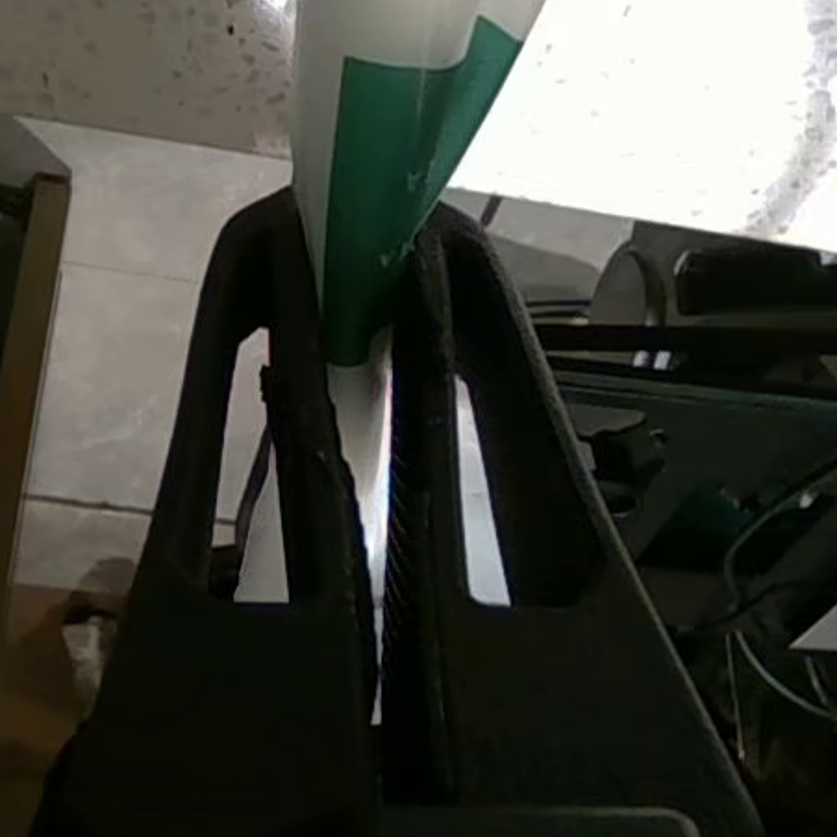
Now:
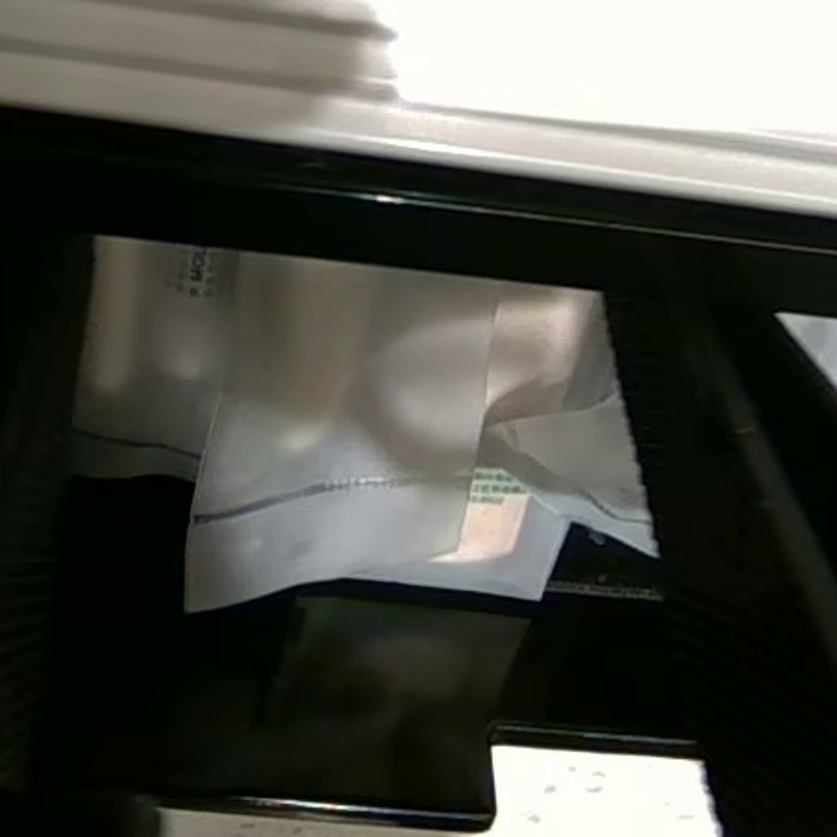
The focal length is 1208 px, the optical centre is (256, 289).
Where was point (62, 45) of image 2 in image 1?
out of view
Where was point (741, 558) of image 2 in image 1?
on the gripper
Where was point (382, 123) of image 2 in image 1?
out of view
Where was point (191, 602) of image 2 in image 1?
out of view
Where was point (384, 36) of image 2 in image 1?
out of view
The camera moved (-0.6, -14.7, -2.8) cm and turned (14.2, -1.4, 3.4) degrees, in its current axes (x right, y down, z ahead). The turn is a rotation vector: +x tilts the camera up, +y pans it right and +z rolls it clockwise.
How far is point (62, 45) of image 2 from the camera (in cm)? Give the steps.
Match in image 1: out of view, so can't triangulate
Depth ≈ 9.4 cm
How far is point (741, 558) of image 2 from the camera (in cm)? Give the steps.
Match in image 1: it moves with the camera, so can't triangulate
Depth ≈ 9.4 cm
